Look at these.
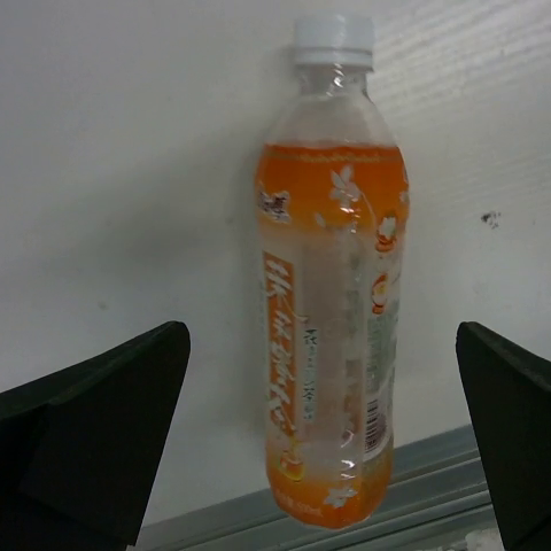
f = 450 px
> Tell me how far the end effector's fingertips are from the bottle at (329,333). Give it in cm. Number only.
3.8
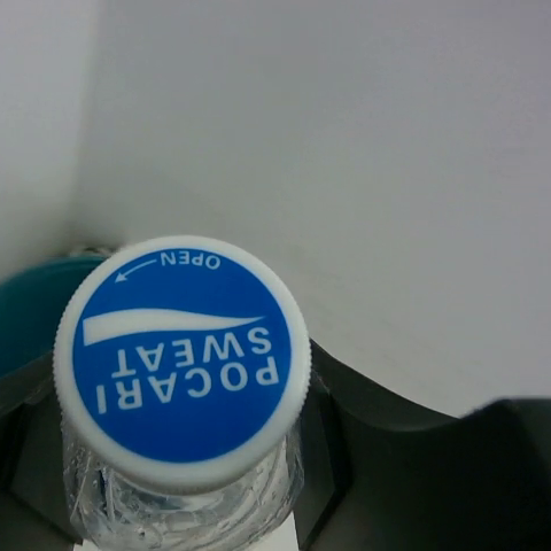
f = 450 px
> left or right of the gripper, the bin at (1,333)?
left
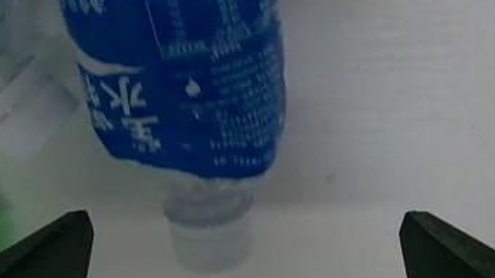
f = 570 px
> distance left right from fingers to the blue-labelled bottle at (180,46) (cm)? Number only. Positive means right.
-1.7
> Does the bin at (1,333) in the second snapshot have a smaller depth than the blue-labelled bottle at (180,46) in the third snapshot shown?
nope
